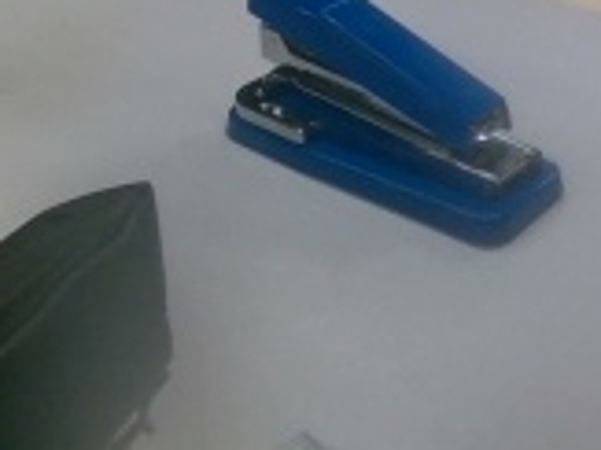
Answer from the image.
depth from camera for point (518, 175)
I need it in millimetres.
Around 264mm.

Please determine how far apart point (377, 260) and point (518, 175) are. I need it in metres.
Around 0.056m.

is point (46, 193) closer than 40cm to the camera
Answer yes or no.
Yes.

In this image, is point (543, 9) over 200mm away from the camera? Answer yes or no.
Yes.

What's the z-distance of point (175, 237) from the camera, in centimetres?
Around 28.0cm.

